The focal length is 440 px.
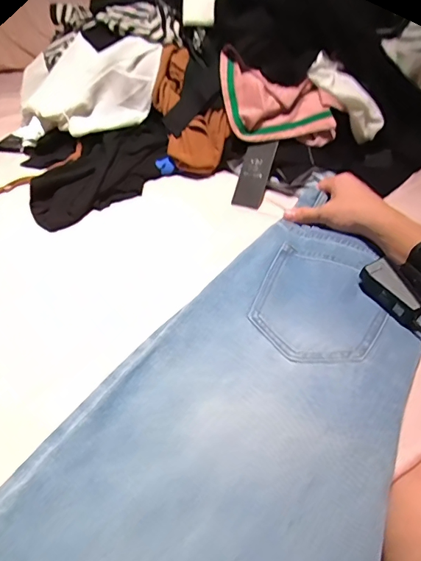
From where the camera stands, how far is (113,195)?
0.681m

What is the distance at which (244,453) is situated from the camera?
356 mm

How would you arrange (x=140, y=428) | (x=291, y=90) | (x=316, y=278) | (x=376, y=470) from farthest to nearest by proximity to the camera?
1. (x=291, y=90)
2. (x=316, y=278)
3. (x=140, y=428)
4. (x=376, y=470)

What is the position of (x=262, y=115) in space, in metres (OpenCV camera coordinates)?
(0.079, -0.251, 0.667)

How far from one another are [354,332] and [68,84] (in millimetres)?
647

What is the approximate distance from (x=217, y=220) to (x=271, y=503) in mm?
436

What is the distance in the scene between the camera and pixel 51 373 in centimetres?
45.9

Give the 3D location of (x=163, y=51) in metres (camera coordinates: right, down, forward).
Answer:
(-0.079, -0.382, 0.732)

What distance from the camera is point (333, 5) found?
65.2 cm

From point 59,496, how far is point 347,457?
0.226m

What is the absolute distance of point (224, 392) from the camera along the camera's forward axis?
1.349 ft

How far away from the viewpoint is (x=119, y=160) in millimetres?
717

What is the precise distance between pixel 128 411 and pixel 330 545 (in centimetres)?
19.4

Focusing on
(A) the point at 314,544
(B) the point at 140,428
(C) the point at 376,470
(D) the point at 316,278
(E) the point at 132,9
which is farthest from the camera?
(E) the point at 132,9

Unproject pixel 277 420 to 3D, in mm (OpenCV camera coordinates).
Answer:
(57, 120, 378)

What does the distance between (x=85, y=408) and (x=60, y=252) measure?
265 mm

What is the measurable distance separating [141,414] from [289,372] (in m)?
0.143

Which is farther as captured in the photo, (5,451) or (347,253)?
(347,253)

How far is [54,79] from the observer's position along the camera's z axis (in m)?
0.777

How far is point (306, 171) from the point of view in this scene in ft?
2.165

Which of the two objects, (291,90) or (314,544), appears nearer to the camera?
(314,544)

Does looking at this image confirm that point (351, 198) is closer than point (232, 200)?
Yes

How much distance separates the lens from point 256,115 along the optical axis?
2.193 feet
